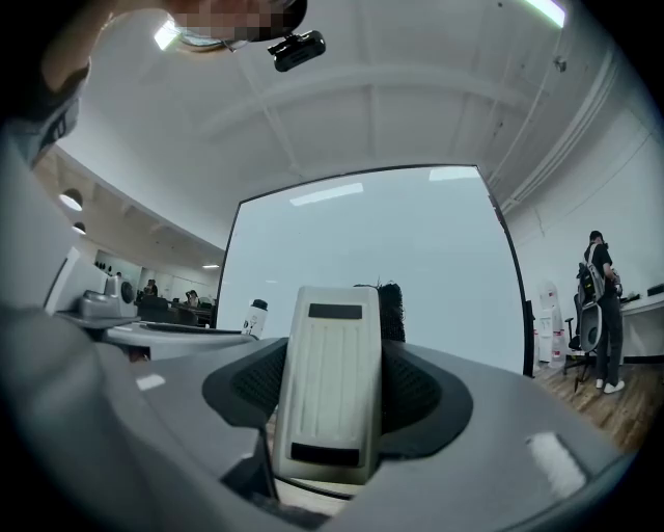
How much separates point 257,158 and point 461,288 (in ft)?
9.59

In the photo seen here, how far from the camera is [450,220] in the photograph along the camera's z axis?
0.48 meters

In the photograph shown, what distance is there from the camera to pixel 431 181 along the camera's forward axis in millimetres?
544

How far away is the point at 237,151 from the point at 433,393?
2.99 meters

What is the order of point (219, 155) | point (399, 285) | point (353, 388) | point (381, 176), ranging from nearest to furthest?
point (353, 388)
point (399, 285)
point (381, 176)
point (219, 155)

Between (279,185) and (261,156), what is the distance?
65.3cm

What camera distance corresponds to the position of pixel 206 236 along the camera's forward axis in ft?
7.59

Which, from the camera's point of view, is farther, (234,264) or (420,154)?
(420,154)

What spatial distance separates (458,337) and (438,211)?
43.3cm

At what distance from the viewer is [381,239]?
531 mm

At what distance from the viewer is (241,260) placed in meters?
0.69

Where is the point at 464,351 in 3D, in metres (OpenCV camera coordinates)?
(0.390, 0.263, 0.350)

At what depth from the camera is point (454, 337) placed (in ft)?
1.23

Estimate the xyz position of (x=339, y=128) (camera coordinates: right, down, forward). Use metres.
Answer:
(0.089, -1.925, 1.821)

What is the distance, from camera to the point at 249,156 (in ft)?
6.64

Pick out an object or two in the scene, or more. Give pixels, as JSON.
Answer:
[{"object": "person", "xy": [606, 308]}]

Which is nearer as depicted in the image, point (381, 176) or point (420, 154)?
point (381, 176)

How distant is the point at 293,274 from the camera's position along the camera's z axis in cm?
58.4
